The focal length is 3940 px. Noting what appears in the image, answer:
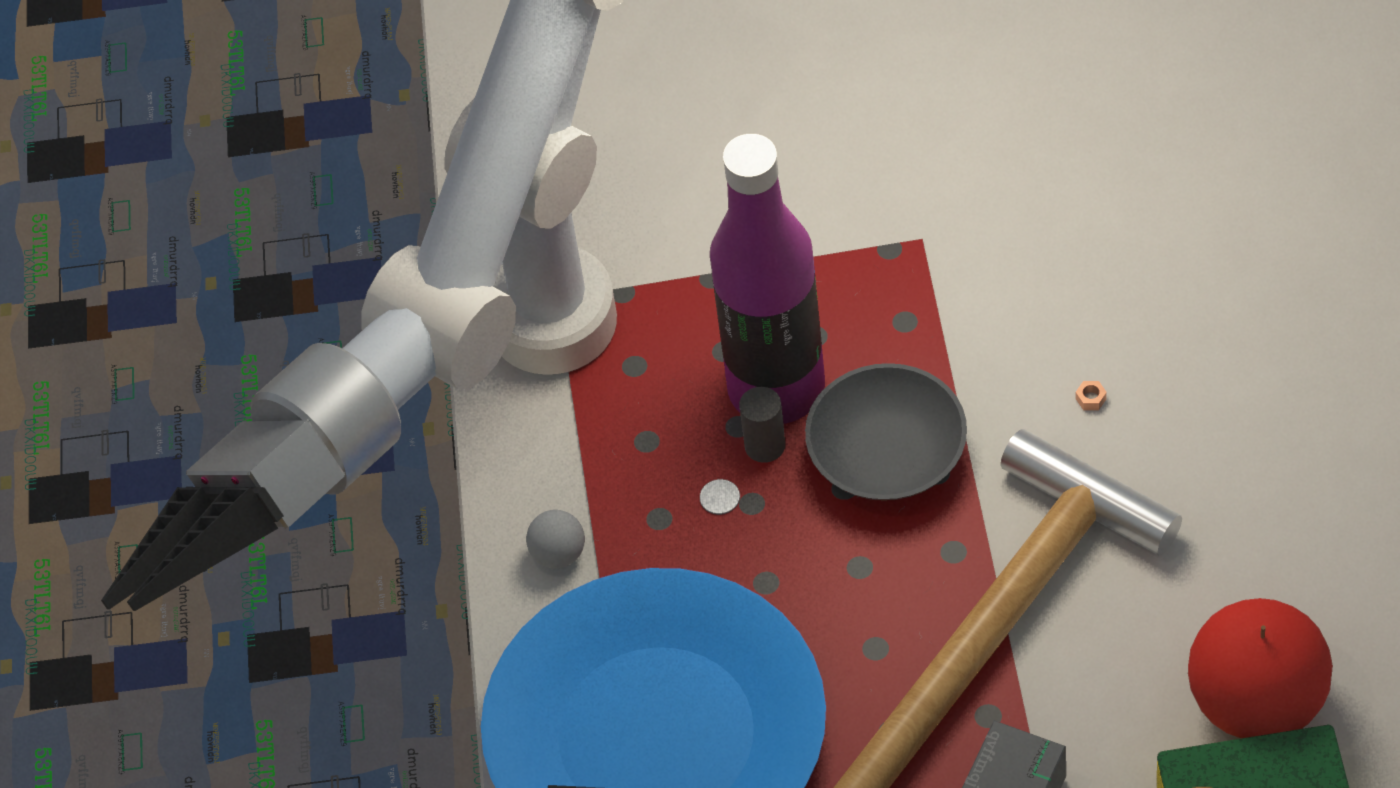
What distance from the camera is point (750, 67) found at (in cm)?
254.3

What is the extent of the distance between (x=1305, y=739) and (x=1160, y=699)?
0.099 metres

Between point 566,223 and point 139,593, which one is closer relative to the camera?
point 139,593

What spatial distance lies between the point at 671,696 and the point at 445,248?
29.1cm

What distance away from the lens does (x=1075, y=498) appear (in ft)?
7.583

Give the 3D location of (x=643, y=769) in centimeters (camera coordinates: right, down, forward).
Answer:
(-3.2, 21.5, 225.9)

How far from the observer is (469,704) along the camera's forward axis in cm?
330.9

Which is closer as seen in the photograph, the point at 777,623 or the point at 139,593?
the point at 139,593

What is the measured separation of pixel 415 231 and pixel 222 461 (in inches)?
55.48

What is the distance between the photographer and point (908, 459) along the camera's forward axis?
2.361 metres

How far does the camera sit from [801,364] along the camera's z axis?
2.344m

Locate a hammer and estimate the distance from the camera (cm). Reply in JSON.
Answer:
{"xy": [1012, 592], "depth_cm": 228.0}

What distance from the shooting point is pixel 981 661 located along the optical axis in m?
2.266

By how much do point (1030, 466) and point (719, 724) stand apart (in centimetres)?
24.3

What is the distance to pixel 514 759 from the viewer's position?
225.5 centimetres

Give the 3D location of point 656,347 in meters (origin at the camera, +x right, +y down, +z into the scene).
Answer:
(-0.027, -0.029, 2.425)

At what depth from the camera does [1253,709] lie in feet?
7.195

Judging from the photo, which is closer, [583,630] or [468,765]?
[583,630]

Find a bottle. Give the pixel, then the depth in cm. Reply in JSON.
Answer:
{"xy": [765, 285], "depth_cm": 226.9}
